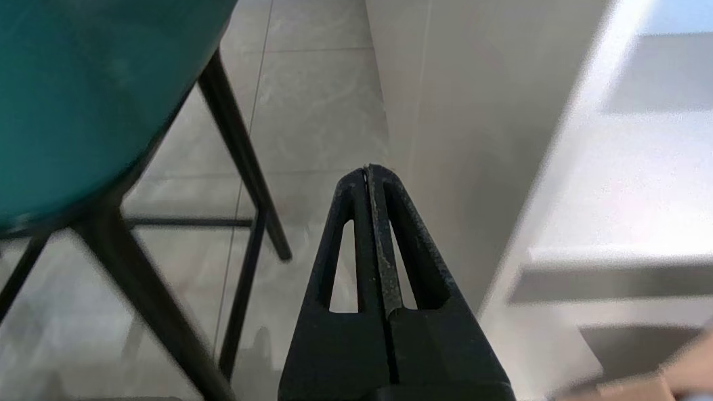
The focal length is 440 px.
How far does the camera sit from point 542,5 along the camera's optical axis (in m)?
0.251

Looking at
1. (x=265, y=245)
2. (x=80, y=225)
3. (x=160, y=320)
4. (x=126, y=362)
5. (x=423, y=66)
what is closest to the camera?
(x=80, y=225)

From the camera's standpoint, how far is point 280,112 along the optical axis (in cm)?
125.0

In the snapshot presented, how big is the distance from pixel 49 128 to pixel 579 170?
41.1 cm

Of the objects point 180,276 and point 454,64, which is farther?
point 180,276

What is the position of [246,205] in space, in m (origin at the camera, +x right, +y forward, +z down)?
(-0.261, 1.006, 0.012)

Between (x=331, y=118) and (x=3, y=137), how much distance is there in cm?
103.9

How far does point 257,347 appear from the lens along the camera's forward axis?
775 millimetres

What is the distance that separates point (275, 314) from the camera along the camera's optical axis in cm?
81.8

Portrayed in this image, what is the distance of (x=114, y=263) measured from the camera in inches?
13.86

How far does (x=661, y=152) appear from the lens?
420 mm

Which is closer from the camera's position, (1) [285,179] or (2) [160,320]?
(2) [160,320]

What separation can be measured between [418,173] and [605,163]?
12.06 inches

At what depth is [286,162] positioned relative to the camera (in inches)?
43.54

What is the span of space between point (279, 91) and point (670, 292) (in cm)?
107.3

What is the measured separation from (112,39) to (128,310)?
27.71 inches

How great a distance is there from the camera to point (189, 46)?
1.152 ft

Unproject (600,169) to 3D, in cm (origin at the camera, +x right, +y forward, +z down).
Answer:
(22.1, 40.5, -2.9)

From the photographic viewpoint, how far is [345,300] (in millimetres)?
834

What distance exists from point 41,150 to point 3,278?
2.842 ft

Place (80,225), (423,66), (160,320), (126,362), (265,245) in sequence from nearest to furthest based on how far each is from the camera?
(80,225)
(160,320)
(423,66)
(126,362)
(265,245)

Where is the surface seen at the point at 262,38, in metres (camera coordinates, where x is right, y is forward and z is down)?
(-0.344, 1.544, -0.584)
